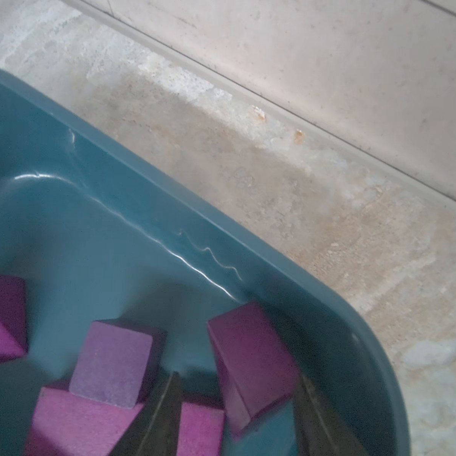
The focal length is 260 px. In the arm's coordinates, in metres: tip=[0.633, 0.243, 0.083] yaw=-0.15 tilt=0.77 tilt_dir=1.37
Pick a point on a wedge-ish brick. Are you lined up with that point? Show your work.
Wedge-ish brick: at (249, 348)
Spot straight below the gripper: (237, 375)
Error right in the picture ≈ 0.006 m
Error up in the picture ≈ 0.010 m
Picture right, in the arm's axes = (cos(yaw), sin(yaw)) = (cos(-0.15), sin(-0.15)) = (0.989, -0.149)
Picture up, in the arm's axes = (-sin(yaw), cos(yaw)) = (0.149, 0.989)
Move = error right · picture right + error up · picture up = 0.006 · (0.989, -0.149) + 0.010 · (0.149, 0.989) = (0.007, 0.009) m
Goal = tip + move = (0.633, 0.243) + (0.007, 0.009) = (0.640, 0.252) m
Length of the move = √(0.007² + 0.009²) = 0.011 m
Lined up (within 0.02 m)? 0.011 < 0.02, so yes
